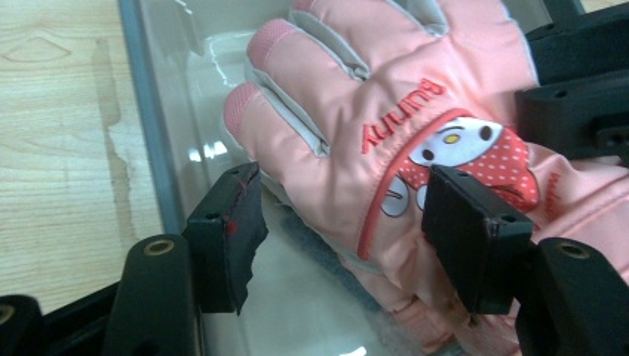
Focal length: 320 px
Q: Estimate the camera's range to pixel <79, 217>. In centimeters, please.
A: Close to 16.4 cm.
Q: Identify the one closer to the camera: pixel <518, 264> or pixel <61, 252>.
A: Looks like pixel <518, 264>.
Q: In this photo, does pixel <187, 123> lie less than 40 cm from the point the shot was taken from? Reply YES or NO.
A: YES.
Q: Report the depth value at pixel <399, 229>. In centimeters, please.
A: 9.4 cm, roughly.
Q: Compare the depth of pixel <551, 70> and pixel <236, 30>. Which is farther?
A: My answer is pixel <236, 30>.
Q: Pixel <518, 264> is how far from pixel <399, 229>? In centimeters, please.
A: roughly 3.4 cm
